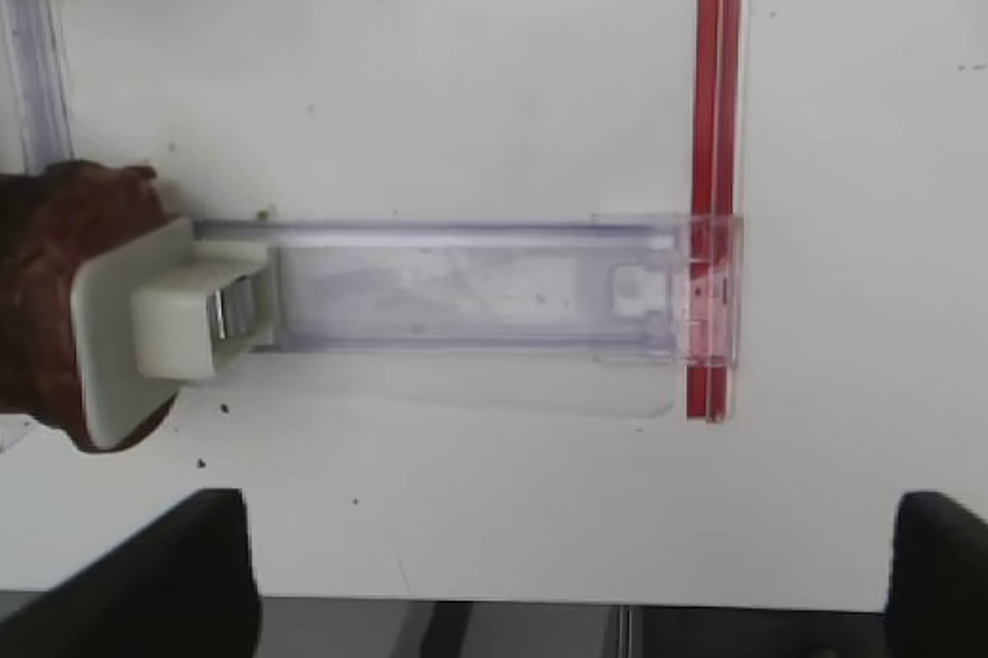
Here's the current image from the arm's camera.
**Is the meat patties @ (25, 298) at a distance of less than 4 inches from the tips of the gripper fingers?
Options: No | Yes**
No

